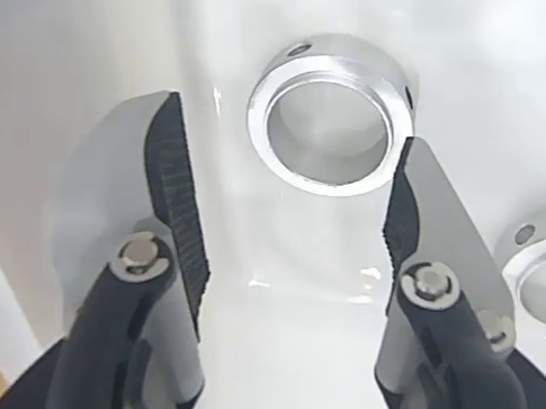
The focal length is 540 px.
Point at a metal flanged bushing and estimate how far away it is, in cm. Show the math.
Location: (332, 106)
Opposite edges: (296, 186), (366, 43)
Span in pixels = sqrt((366 - 296)**2 + (186 - 43)**2) = 159 px
Physical span ~ 5.0 cm
Depth = focal length * physical span / span in pixels = 540 * 5.0 / 159 = 17.0 cm
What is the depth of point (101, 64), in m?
0.17
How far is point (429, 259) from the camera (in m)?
0.10
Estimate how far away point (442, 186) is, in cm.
11.4
